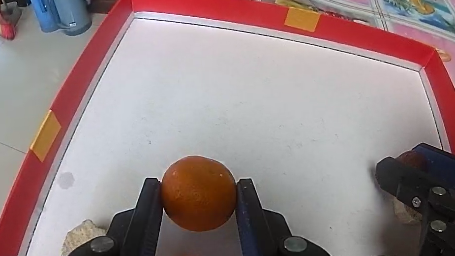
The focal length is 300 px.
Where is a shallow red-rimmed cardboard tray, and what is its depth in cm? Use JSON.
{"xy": [305, 29], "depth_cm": 21.2}
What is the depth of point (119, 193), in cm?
14.6
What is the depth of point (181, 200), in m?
0.109
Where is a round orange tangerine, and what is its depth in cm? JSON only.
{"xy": [198, 192], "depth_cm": 10.9}
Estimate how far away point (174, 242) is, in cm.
13.3
